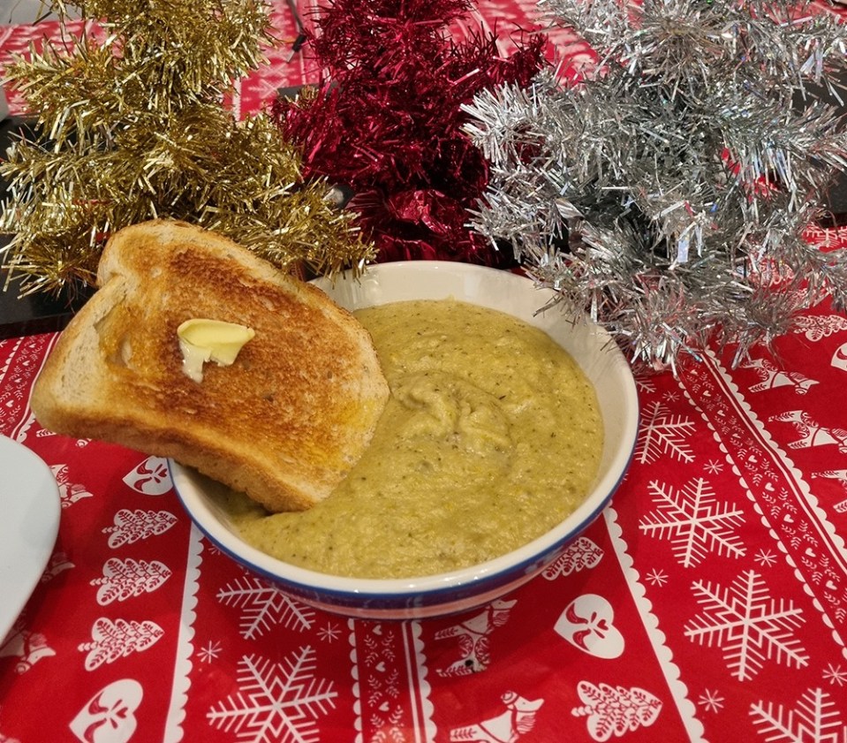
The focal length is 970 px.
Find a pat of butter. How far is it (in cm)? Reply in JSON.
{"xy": [210, 344], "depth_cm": 34.2}
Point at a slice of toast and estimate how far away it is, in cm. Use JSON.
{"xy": [232, 405], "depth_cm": 33.7}
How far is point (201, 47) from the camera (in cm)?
35.5
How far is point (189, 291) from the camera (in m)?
0.355
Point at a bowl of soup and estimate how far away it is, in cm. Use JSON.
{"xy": [449, 451], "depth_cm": 33.3}
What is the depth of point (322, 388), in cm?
35.9
